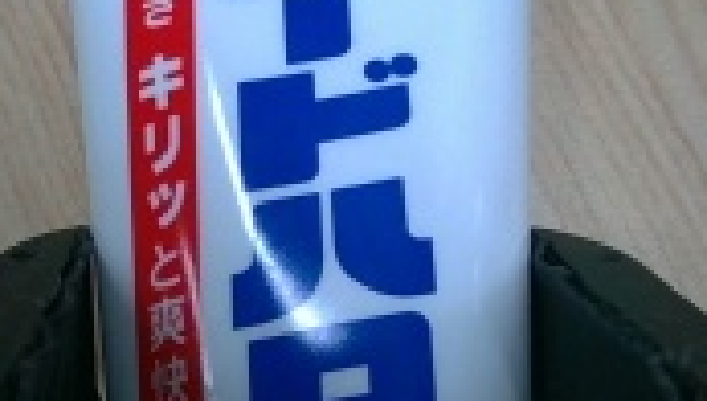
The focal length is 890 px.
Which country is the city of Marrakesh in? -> Marrakesh is in Morocco.
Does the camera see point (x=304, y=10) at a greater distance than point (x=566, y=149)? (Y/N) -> N
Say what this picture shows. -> It is a close-up of a white tube-like package with large blue Japanese lettering and a red stripe, between two dark gripper fingers.
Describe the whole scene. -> A shiny white package with bold blue Japanese characters fills the middle of the view, with a red stripe of white text running down its left side. Dark gripper fingers sit on either side of it. Behind it is a light brown surface with a wood grain.
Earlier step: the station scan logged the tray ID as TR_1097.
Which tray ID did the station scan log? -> TR_1097
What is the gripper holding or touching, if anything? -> It appears to be holding a white tube-like package with blue lettering.
